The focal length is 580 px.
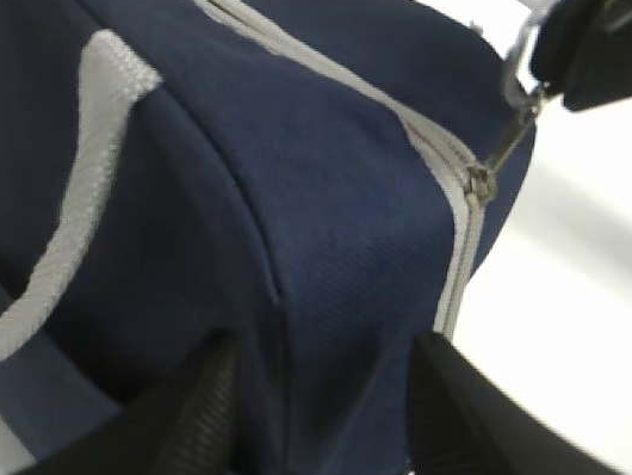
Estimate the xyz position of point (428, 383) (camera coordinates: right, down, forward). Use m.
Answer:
(0.020, 0.026, 0.104)

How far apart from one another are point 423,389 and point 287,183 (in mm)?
45

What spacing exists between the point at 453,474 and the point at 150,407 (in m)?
0.046

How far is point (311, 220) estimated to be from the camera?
0.107m

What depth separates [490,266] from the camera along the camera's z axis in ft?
1.332

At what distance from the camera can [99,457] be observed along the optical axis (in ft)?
0.234

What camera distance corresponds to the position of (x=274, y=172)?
10.9cm

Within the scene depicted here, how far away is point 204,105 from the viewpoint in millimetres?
113

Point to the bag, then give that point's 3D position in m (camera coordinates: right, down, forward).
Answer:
(236, 207), at (-0.014, -0.005, 0.105)

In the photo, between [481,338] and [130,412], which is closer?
[130,412]

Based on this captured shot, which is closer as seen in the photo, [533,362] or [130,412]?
[130,412]

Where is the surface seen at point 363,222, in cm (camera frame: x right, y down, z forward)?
(0.9, -0.3, 11.2)

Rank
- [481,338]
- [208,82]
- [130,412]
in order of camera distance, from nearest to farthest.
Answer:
[130,412], [208,82], [481,338]

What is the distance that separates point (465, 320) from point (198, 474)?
30.8 centimetres

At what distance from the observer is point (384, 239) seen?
0.114 meters

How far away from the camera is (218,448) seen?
101 millimetres

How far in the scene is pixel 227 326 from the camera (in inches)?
4.75
